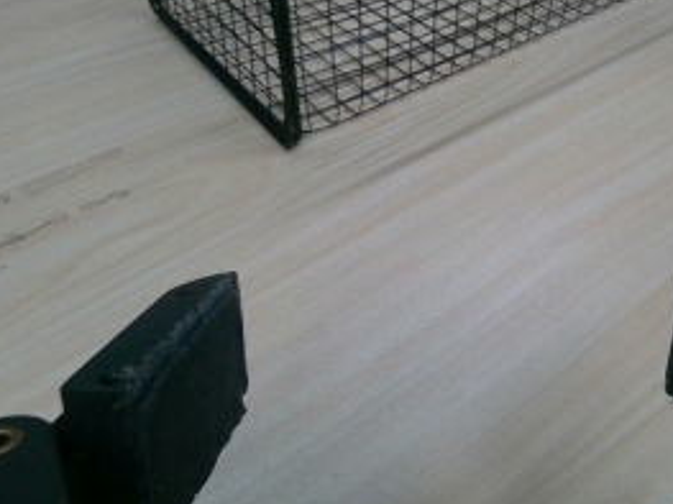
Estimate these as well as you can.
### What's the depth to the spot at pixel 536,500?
I'd estimate 5.7 inches.

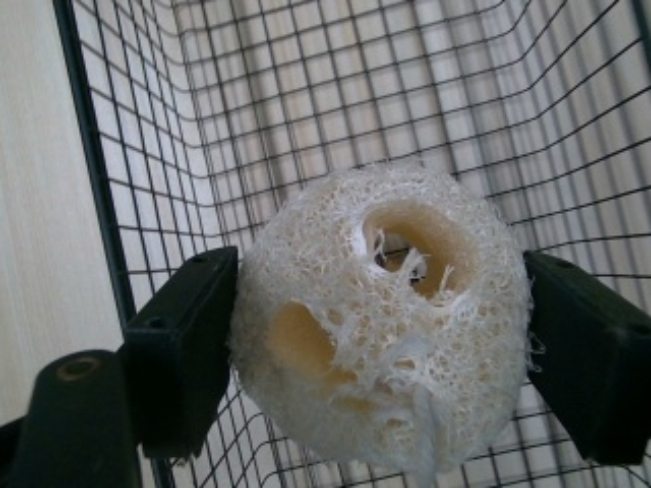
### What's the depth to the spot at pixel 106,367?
I'd estimate 2.5 inches.

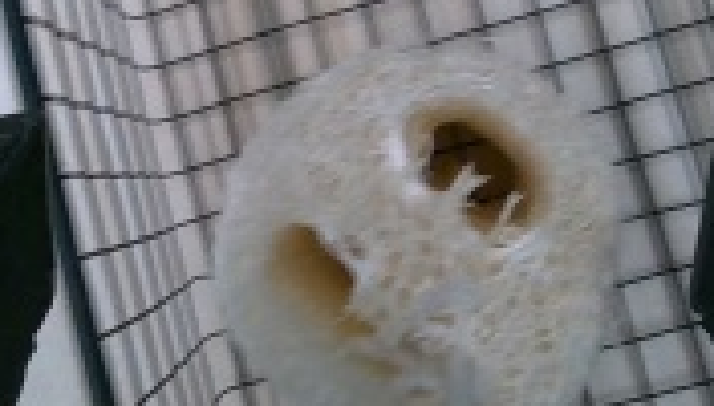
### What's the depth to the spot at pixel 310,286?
I'd estimate 5.3 inches.

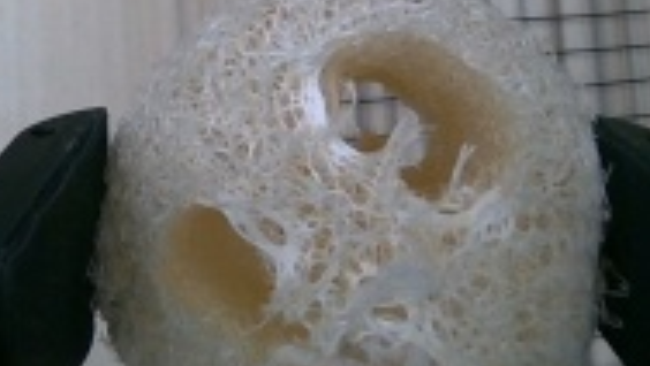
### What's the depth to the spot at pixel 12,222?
I'd estimate 2.7 inches.

